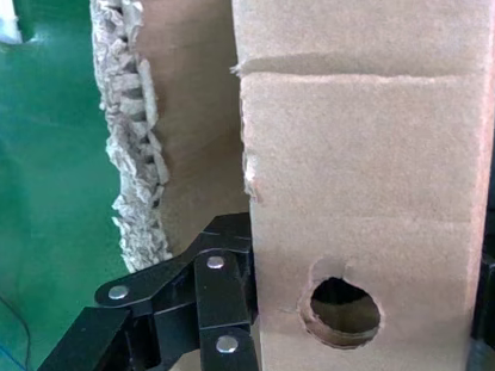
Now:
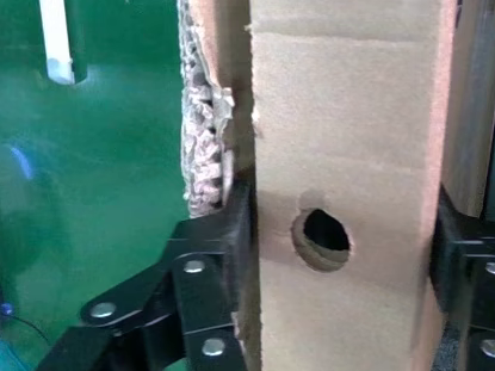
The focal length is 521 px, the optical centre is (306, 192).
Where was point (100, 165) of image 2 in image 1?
[54, 128]
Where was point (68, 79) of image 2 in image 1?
[14, 38]
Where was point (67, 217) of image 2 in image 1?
[23, 183]
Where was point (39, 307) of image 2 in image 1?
[1, 277]
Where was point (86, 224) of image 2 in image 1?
[43, 190]
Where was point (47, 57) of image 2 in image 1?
out of view
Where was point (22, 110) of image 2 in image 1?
out of view
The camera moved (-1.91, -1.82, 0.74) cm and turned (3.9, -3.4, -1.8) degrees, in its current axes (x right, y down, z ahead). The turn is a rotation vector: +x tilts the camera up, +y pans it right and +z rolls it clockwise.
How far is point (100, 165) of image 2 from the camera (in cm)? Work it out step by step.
In image 1: (54, 128)
Lens distortion: small
Without the rotation = (54, 128) rotated by (-3.9, 3.4, 1.8) degrees = (94, 158)
Shift in y = 158 - 165 = -7 px, too small to triangulate
Estimated depth ≈ 123.3 cm
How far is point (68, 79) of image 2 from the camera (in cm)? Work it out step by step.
In image 1: (14, 38)
Lens distortion: small
Without the rotation = (14, 38) rotated by (-3.9, 3.4, 1.8) degrees = (62, 72)
Shift in y = 72 - 79 = -7 px, too small to triangulate
Estimated depth ≈ 116.9 cm
